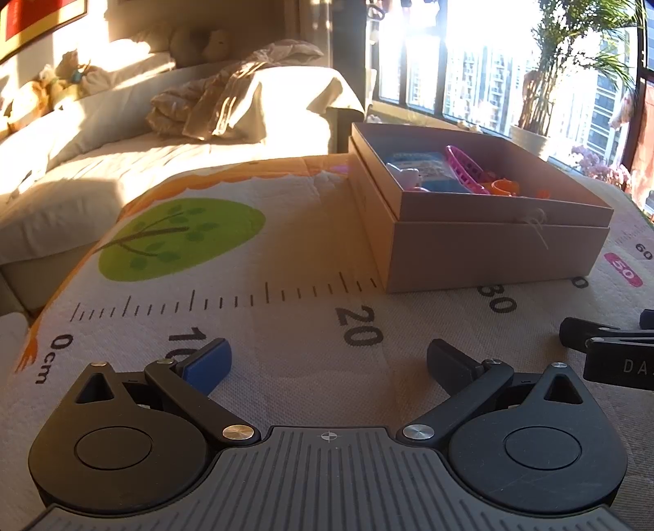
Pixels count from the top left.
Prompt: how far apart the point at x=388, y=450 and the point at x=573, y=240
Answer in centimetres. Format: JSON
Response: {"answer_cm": 21}

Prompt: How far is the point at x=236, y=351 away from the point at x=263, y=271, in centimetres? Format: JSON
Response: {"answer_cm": 7}

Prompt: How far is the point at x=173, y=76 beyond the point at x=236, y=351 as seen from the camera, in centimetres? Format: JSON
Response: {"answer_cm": 87}

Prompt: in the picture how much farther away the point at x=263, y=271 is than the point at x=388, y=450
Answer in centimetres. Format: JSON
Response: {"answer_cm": 15}

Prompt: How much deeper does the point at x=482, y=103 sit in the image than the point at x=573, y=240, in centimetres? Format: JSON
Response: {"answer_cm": 211}

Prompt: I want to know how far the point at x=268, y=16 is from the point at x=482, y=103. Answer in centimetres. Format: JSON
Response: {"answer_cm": 213}

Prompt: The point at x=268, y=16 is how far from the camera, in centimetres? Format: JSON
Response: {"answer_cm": 107}

